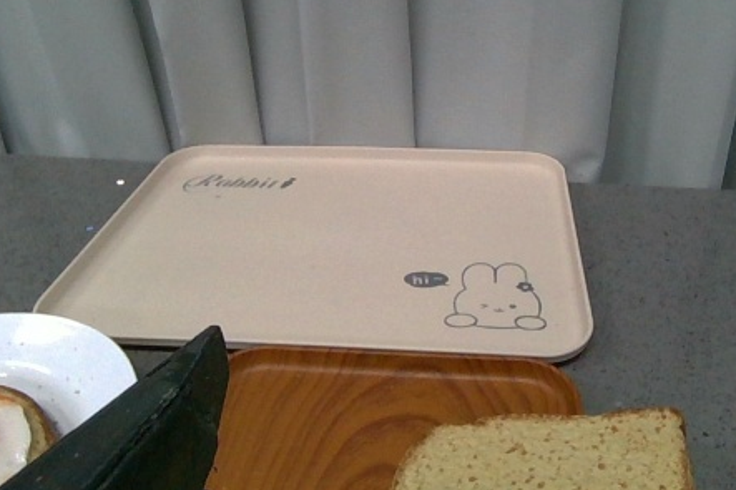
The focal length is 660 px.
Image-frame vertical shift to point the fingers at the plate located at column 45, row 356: down
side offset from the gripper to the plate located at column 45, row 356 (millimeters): left 242
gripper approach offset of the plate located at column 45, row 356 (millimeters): 216
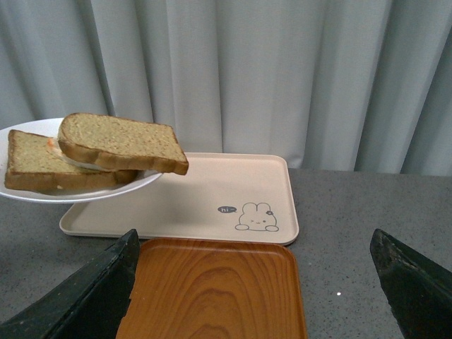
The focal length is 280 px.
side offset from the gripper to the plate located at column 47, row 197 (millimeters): left 195
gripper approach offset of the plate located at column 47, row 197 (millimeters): 162
